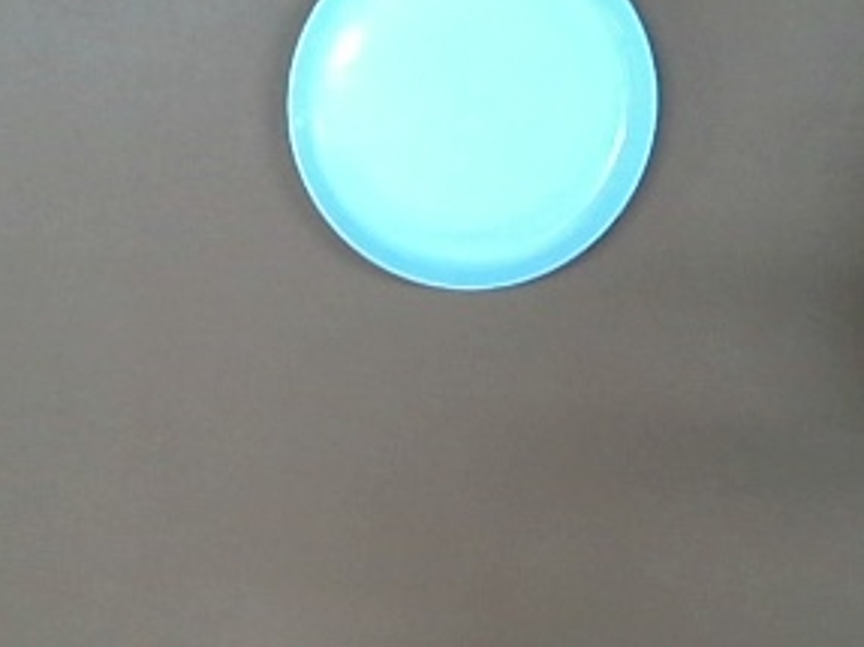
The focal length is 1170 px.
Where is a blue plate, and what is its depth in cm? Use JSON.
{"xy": [471, 94], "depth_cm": 59.9}
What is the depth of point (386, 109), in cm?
60.2
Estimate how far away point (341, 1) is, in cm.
58.8
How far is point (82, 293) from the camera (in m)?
0.64
